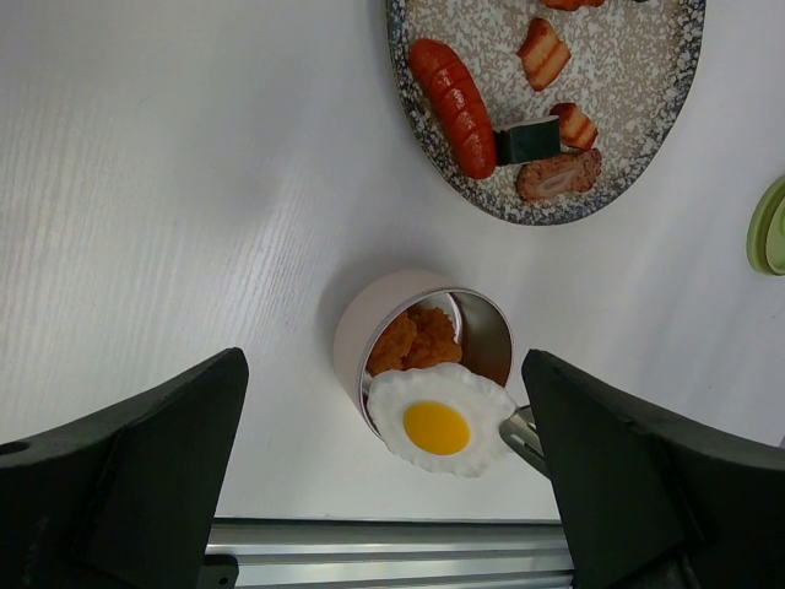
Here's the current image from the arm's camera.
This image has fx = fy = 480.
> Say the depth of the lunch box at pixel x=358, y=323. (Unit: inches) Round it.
12
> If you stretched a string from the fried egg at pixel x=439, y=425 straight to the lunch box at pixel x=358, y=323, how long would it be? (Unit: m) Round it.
0.08
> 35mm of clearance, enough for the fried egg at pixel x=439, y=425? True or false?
false
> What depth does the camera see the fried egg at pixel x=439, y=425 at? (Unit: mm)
271
